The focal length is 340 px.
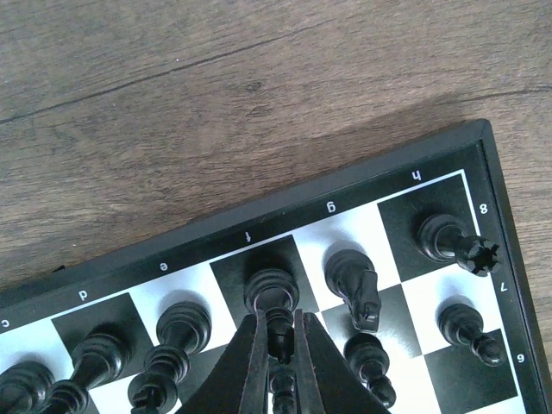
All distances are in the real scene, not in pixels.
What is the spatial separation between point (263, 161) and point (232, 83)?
0.03m

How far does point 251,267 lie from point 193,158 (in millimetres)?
48

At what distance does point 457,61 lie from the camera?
12.7 cm

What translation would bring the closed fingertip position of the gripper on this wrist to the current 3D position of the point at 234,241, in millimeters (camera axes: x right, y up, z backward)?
(-17, 23, -25)

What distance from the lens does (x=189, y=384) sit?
129 mm

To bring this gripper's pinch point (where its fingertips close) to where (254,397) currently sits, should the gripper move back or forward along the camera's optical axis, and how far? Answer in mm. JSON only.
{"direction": "back", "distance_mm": 37}

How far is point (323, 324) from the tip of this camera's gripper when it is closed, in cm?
3.6

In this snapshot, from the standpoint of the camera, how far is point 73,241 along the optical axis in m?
0.14

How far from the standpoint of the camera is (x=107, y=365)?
117 mm

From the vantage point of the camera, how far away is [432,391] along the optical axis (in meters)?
0.13

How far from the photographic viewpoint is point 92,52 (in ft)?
0.41

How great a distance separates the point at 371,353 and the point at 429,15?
127 millimetres

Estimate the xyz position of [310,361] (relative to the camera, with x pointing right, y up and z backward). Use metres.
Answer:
(0.006, -0.029, -0.064)

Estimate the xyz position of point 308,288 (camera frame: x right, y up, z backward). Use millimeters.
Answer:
(11, -29, -124)

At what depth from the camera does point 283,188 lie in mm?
133

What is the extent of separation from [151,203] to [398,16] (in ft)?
0.39

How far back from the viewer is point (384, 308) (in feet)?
0.41

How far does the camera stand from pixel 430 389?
0.435ft

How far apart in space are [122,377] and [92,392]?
0.53 inches

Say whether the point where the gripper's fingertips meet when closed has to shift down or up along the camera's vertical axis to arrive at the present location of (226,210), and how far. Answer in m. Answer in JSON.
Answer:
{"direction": "up", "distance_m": 0.034}

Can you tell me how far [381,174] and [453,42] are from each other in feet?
0.20

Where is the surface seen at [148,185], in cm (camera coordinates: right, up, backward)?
(-5.2, 1.0, -13.3)
